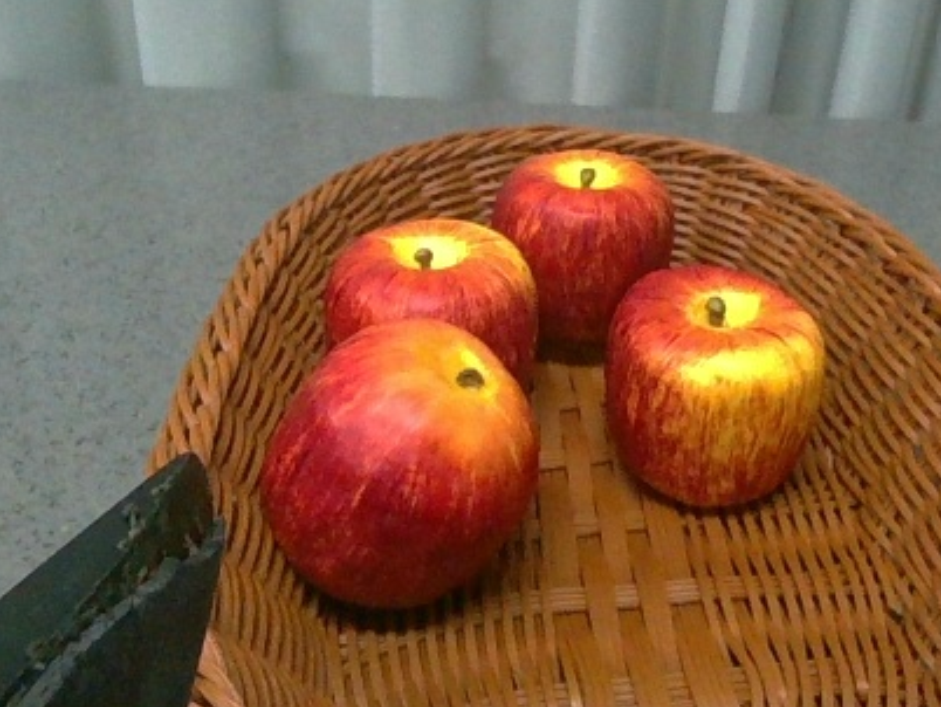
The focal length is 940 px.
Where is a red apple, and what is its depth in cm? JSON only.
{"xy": [452, 270], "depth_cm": 29.6}
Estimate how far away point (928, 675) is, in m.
0.243
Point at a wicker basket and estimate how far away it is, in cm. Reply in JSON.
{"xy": [797, 654], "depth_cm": 25.1}
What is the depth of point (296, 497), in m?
0.231
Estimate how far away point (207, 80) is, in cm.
66.9
